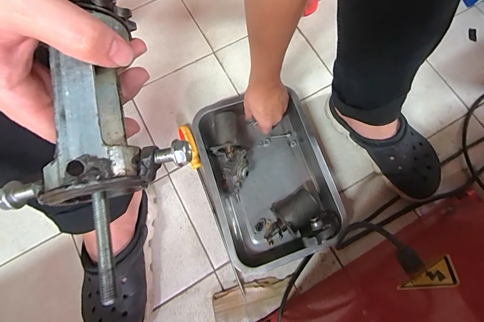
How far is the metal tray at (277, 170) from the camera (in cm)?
54.5
